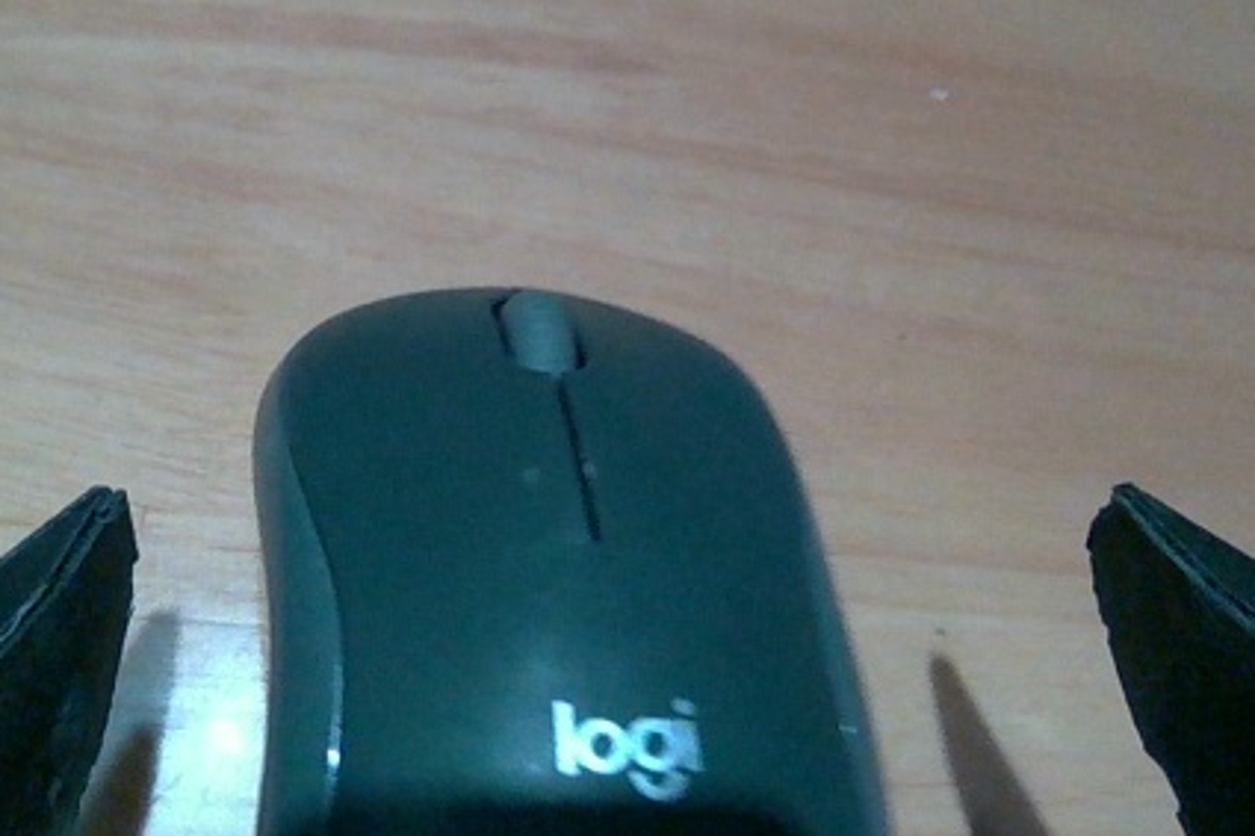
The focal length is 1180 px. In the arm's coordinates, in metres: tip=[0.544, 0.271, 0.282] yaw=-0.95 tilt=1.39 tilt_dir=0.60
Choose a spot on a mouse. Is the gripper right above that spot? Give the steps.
Mouse: pixel (565, 645)
Where the gripper would land: (594, 547)
Offset right in the image ≈ -0.003 m
Offset up in the image ≈ -0.010 m
Image right, in the arm's axes = (cos(yaw), sin(yaw)) = (cos(-0.95), sin(-0.95)) = (0.582, -0.813)
Image up, in the arm's axes = (-sin(yaw), cos(yaw)) = (0.813, 0.582)
Move = offset right * image right + offset up * image up = -0.003 * (0.582, -0.813) + (-0.010) * (0.813, 0.582) = (-0.010, -0.003) m
Target = tip + move = (0.544, 0.271) + (-0.010, -0.003) = (0.534, 0.268) m
Length of the move = sqrt((-0.010)^2 + (-0.003)^2) = 0.010 m
Lined up (within 0.02 m)? 0.010 < 0.02, so yes
